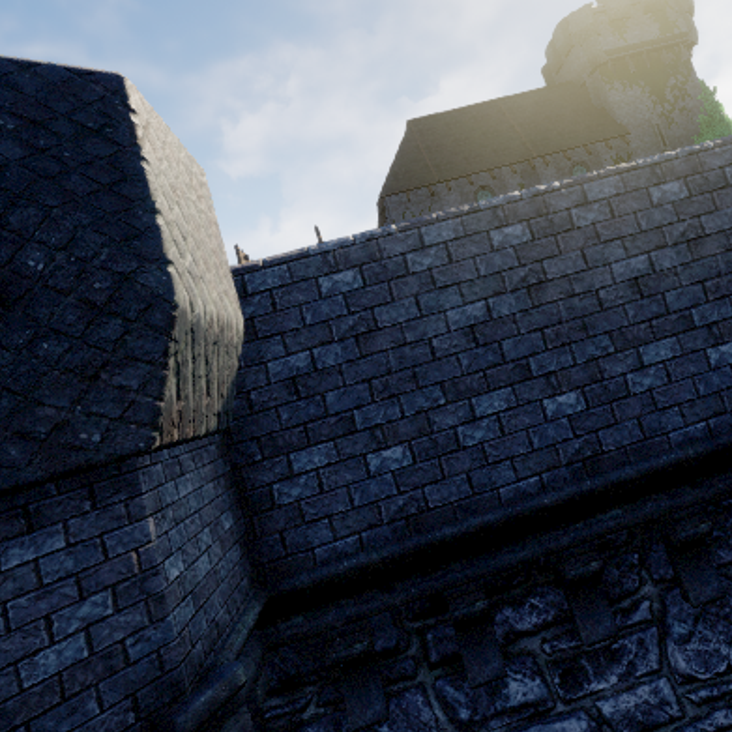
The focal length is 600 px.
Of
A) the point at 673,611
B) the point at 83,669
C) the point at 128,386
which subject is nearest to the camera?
the point at 128,386

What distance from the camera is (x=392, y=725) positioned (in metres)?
5.39

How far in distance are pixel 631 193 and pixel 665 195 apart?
12.2 inches

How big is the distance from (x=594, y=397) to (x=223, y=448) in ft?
9.91

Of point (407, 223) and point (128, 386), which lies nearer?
point (128, 386)

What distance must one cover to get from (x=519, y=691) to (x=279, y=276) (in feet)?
13.3

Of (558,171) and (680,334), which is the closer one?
(680,334)

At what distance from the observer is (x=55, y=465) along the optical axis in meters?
2.82

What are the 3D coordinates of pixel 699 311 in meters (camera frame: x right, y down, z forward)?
(2.90, -0.48, 4.90)

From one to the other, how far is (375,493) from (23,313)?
2.93 meters

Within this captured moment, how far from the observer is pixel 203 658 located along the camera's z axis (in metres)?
3.57

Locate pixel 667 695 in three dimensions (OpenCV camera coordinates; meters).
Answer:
(2.62, 2.80, 5.33)

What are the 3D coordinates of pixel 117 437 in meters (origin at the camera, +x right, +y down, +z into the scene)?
(-1.07, 0.29, 2.81)

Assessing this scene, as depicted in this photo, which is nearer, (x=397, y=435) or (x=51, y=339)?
(x=51, y=339)

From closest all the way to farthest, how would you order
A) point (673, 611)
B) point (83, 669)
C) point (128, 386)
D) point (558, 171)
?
point (128, 386) < point (83, 669) < point (673, 611) < point (558, 171)

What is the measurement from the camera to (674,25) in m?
32.7

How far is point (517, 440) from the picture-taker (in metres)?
4.93

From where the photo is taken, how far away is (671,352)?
4.90 m

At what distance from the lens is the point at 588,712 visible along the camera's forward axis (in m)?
5.35

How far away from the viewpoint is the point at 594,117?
33999 mm

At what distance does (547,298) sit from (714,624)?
10.7 feet

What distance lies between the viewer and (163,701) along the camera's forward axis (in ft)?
10.5

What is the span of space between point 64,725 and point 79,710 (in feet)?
0.22
